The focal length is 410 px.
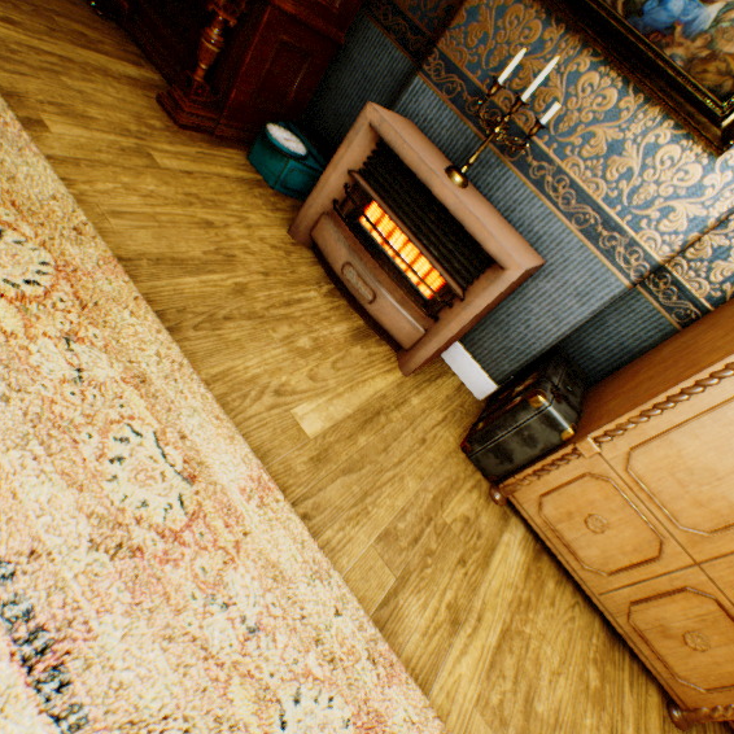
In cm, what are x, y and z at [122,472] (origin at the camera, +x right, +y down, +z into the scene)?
(-70, 30, 121)

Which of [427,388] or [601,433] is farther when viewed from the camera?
[427,388]

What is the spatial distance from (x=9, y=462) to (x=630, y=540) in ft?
7.82

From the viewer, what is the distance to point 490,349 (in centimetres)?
267

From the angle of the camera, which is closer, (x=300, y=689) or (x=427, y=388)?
(x=300, y=689)

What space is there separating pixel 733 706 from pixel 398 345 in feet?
7.48

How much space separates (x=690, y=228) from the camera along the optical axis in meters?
1.97

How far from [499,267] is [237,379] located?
1.33m

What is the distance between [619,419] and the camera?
1838mm

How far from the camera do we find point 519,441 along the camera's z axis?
212 cm

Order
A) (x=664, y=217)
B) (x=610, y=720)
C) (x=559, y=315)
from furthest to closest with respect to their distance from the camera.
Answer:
(x=559, y=315), (x=664, y=217), (x=610, y=720)

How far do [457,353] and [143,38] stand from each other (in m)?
3.18

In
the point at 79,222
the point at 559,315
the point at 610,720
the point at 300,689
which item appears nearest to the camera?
the point at 300,689

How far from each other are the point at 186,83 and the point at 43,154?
1.20 m

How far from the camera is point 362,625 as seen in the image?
1376 mm

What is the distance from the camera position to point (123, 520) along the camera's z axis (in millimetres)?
1155

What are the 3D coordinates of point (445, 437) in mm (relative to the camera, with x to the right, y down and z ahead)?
(439, 389, 2328)

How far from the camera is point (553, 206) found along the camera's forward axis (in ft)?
7.39

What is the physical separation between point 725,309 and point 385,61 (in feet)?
8.61

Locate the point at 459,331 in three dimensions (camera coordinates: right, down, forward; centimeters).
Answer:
(51, -20, 228)

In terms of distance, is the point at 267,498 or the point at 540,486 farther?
the point at 540,486

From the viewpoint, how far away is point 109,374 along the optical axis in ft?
4.51

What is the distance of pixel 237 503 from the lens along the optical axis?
1.36m
